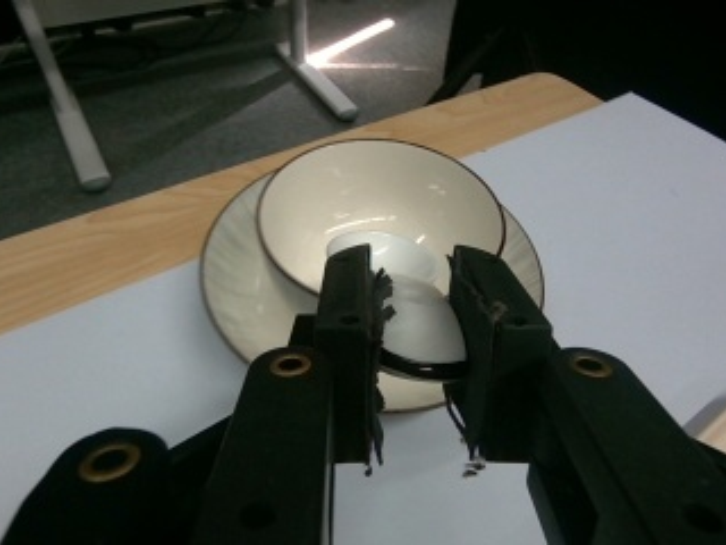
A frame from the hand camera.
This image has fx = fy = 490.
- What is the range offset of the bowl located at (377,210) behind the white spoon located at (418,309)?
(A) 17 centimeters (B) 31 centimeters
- A
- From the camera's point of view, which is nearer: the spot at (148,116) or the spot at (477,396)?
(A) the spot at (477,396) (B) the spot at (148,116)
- A
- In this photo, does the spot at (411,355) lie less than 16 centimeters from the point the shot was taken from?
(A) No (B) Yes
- B
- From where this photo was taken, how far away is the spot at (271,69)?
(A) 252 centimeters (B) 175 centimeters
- B
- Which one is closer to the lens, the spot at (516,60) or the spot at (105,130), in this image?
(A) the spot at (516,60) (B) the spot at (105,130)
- A
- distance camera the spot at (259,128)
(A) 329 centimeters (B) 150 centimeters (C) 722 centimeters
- B
